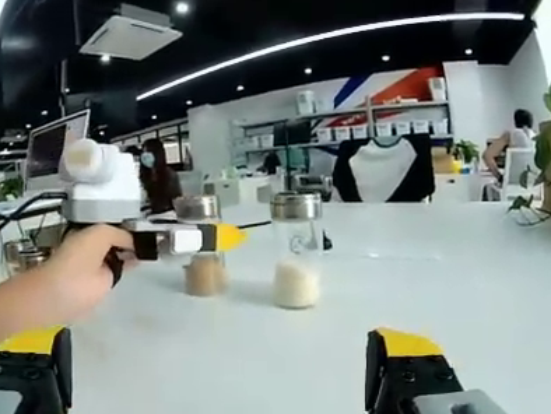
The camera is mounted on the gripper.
Is the separation between the spot at pixel [318, 178] and the camera under 2.2 meters? Yes or no?
Answer:
No
Tell me the distance between the spot at pixel [17, 23] and the spot at pixel [245, 199].
Answer:
3.12 meters
Now find how far the spot at pixel [139, 319] is from the spot at pixel [395, 16].
Answer:
4.41 meters
I'm wondering how far the spot at pixel [318, 178] is from the spot at pixel [200, 60].
Answer:
2.76 meters
Range to the spot at pixel [395, 16]?
Answer:
3.21 meters
Can you tell how far the spot at pixel [139, 319] is from the camera?
Answer:
0.28 meters
How far does the camera sit from the spot at pixel [17, 23]?
Answer:
0.57 meters
